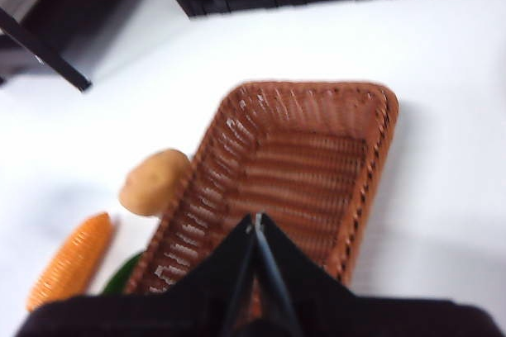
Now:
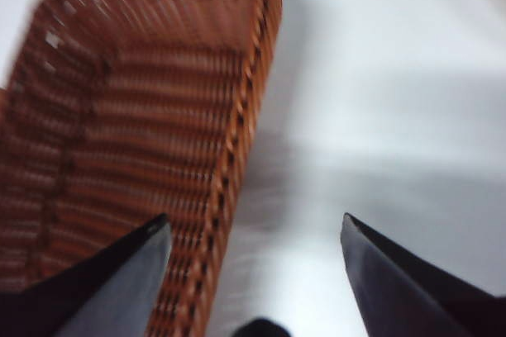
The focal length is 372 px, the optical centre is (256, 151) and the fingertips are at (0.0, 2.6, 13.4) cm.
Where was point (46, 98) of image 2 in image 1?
[220, 159]
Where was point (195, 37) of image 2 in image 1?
[326, 128]
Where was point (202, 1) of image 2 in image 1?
[337, 104]
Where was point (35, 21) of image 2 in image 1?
[222, 110]
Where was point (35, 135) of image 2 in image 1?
[210, 182]
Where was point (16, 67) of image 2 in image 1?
[209, 137]
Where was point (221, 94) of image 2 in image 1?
[343, 166]
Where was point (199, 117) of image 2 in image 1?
[327, 181]
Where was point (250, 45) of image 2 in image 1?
[376, 131]
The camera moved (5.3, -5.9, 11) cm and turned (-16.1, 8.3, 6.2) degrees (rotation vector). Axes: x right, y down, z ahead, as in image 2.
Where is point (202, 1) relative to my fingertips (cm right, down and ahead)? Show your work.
In image 1: (337, 104)
Lens distortion: small
Without the rotation = (337, 104) rotated by (16.1, -8.3, -6.2) degrees = (274, -13)
Disparity in x = 274 - 202 = 72 px
Pixels from centre = 274 - 256 = 18 px
Depth = (focal length * move right - pixels from centre * move ahead) / disparity = (372 * 5.3 - 18 * 11) / 72 = (1971.6 - 198) / 72 = 1773.6 / 72 = 24.6 cm
Right of the camera = (x - centre x) * depth / focal length = (202 - 256) * 24.6 / 372 = -3.6 cm
Down from the camera = (y - centre y) * depth / focal length = (1 - 151) * 24.6 / 372 = -9.9 cm
Offset = (right, down, depth) - fingertips = (-3.6, -9.9, 24.6) - (0.0, 2.6, 13.4) = (-3.6, -12.5, 11.2) cm
Would the fingertips close on that exact spot? no
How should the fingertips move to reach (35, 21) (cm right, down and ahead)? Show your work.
In image 1: (222, 110)
Lens distortion: small
Without the rotation = (222, 110) rotated by (16.1, -8.3, -6.2) degrees = (151, 3)
Disparity in x = 151 - 35 = 116 px
Pixels from centre = 151 - 256 = -105 px
Depth = (focal length * move right - pixels from centre * move ahead) / disparity = (372 * 5.3 - (-105) * 11) / 116 = (1971.6 - (-1155)) / 116 = 3126.6 / 116 = 27.0 cm
Right of the camera = (x - centre x) * depth / focal length = (35 - 256) * 27.0 / 372 = -16.0 cm
Down from the camera = (y - centre y) * depth / focal length = (21 - 151) * 27.0 / 372 = -9.4 cm
Offset = (right, down, depth) - fingertips = (-16.0, -9.4, 27.0) - (0.0, 2.6, 13.4) = (-16.0, -12.0, 13.6) cm
Would the fingertips close on that exact spot? no
